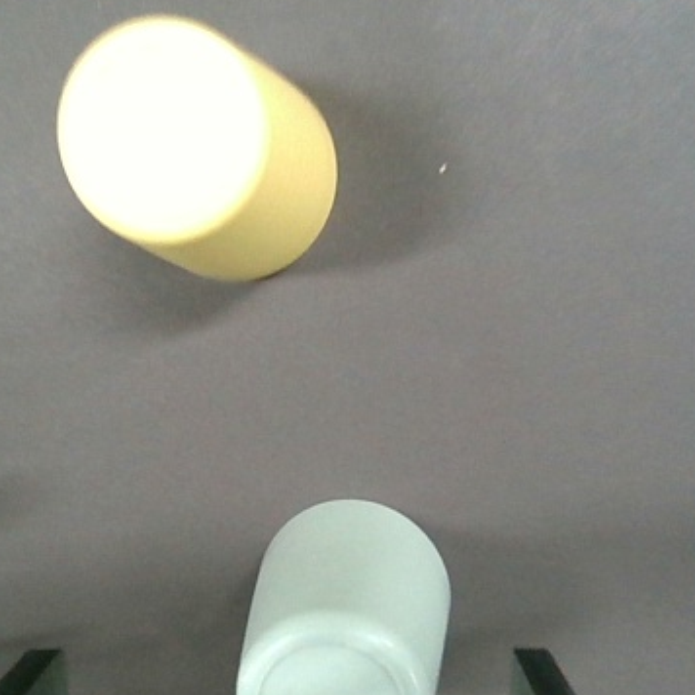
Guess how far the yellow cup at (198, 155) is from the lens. 7.6 in
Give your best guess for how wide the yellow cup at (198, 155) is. 2.2 in
